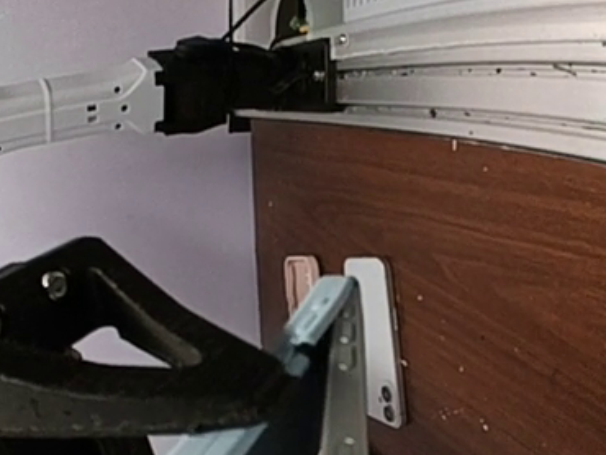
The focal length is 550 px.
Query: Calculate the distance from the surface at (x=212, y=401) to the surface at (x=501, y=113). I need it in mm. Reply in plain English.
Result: approx 267 mm
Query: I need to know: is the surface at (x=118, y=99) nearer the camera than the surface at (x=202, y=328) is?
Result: Nope.
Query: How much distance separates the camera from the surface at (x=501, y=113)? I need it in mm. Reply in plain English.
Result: It's roughly 303 mm from the lens.
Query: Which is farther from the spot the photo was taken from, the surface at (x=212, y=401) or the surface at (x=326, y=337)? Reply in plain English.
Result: The surface at (x=326, y=337) is the farther one.
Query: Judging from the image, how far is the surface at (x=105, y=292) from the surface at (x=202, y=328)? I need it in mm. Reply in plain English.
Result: 30 mm
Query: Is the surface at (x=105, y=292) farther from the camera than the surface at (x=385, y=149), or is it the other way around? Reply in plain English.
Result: The surface at (x=385, y=149) sits farther back.
